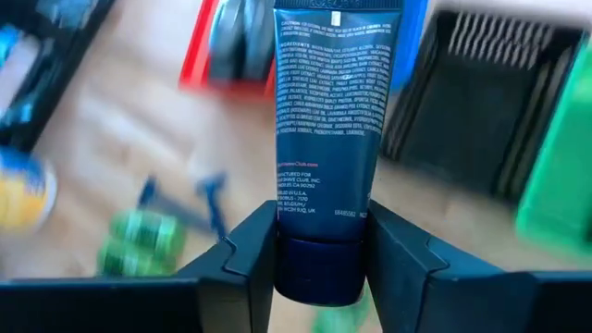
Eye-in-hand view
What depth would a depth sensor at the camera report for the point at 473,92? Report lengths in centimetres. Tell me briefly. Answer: Around 28.8cm.
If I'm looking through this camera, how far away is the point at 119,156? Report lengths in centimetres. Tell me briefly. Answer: Maybe 41.4cm.
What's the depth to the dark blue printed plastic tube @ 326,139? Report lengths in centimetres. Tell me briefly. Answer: Around 8.4cm.
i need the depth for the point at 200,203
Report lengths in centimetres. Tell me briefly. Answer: It's roughly 35.9cm from the lens.
